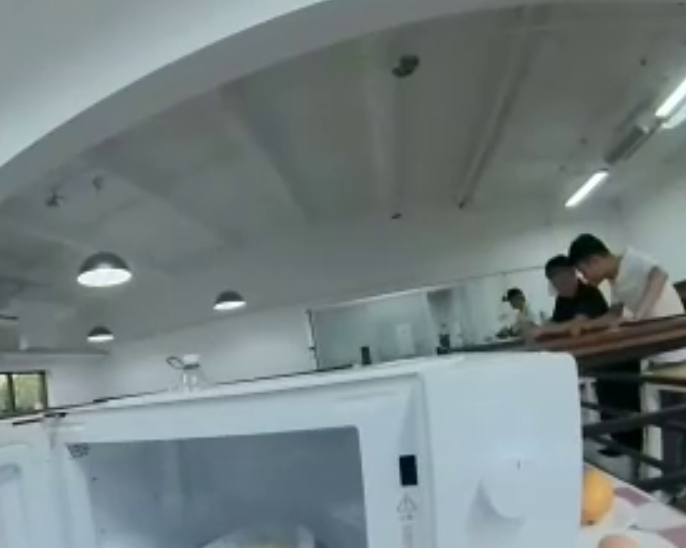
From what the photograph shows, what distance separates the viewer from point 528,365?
8.99 inches

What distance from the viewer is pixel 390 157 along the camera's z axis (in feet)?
11.580

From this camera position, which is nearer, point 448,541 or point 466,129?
point 448,541

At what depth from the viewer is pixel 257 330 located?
14.457 feet

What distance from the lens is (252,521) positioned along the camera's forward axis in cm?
47.3

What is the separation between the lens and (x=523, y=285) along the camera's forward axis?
14.275 feet

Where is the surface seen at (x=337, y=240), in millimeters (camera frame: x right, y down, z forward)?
(-51, -388, 4518)

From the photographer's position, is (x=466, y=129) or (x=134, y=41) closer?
(x=134, y=41)

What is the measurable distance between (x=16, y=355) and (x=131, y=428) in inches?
217.19

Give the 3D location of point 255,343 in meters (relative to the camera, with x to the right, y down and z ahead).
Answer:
(-1.018, 0.808, 4.393)

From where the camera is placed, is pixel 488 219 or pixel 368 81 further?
pixel 488 219

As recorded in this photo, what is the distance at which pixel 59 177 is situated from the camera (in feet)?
8.323

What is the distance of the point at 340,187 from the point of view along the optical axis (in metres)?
3.825

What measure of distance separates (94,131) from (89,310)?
3980 millimetres

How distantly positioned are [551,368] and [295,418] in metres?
0.168

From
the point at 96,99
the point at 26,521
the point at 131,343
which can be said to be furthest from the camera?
the point at 131,343

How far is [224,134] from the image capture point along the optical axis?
2810 millimetres

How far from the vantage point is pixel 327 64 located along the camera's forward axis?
8.045 ft

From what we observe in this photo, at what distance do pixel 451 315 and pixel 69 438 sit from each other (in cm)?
442.6

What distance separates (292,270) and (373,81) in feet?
7.722

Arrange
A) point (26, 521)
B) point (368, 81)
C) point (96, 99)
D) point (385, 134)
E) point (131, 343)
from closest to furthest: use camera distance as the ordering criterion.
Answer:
point (26, 521)
point (96, 99)
point (368, 81)
point (385, 134)
point (131, 343)

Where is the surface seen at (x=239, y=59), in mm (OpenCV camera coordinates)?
(-319, -785, 1302)

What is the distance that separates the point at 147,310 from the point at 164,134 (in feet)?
8.920
